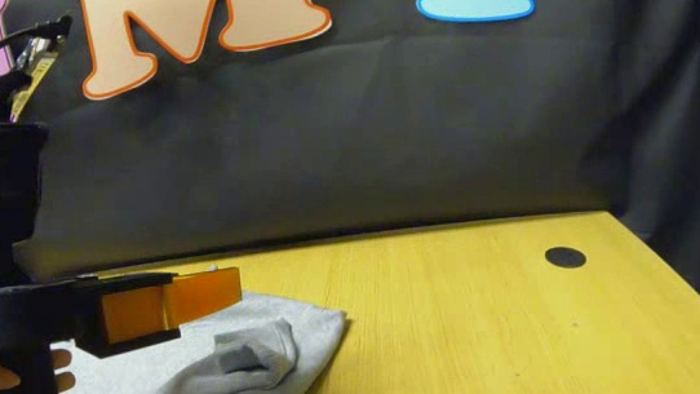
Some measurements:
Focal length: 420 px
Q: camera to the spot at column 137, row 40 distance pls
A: 51.5 centimetres
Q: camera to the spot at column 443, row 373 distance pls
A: 32.7 centimetres
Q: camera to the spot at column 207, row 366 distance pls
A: 32.3 centimetres
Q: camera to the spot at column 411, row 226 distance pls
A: 62.4 centimetres
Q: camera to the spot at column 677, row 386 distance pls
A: 24.8 centimetres
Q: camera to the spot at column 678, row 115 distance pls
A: 57.1 centimetres
